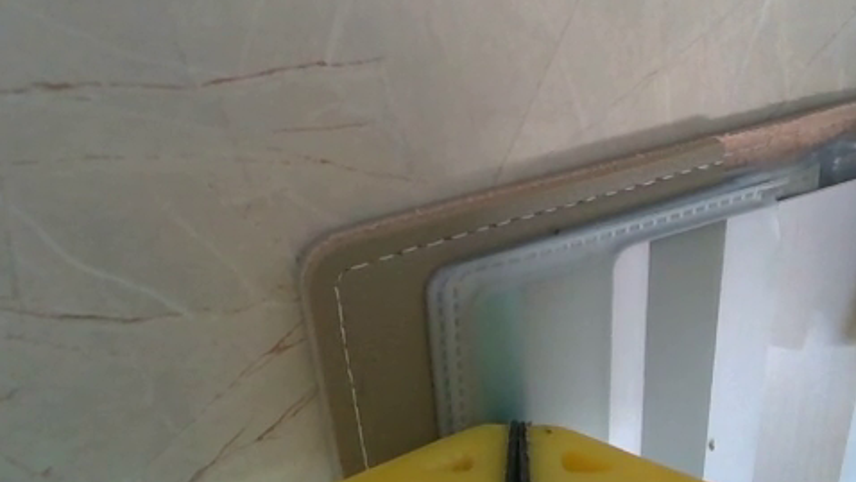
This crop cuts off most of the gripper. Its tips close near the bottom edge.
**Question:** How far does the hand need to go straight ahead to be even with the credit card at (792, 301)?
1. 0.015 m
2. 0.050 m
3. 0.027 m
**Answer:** 3.

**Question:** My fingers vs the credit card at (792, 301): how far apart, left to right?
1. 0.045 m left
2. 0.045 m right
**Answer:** 2.

